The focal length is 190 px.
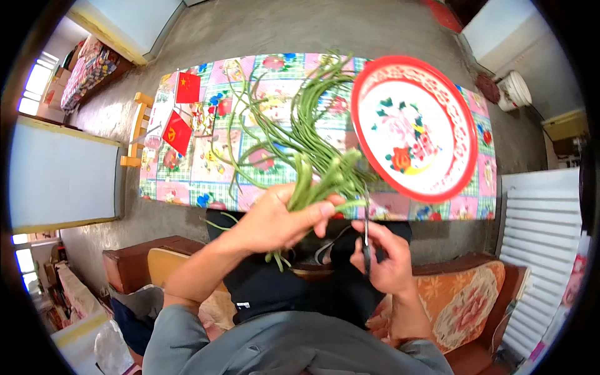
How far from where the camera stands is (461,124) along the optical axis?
367 millimetres

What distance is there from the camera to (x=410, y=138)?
17.43 inches

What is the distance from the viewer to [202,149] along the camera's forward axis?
0.469 meters

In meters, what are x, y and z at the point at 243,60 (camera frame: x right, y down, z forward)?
(-0.182, -0.388, 0.470)

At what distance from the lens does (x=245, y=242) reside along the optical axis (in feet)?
0.737

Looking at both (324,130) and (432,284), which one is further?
(432,284)

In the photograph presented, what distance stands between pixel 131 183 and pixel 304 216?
1.464 meters

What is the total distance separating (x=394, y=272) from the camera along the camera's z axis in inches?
9.34

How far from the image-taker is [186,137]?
1.335 ft

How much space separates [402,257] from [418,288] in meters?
0.505

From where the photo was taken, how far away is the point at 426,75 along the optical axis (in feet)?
1.199

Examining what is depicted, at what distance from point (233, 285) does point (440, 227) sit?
1.094 m

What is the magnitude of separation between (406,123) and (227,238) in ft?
1.627

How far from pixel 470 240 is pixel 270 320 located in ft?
4.400

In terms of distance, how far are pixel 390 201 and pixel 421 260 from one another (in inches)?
30.76

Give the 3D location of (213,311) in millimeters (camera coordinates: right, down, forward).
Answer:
(-347, 474, 572)

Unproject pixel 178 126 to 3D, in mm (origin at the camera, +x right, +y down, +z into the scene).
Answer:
(-296, -146, 369)

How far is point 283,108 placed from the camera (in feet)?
1.519

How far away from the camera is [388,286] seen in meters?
0.241
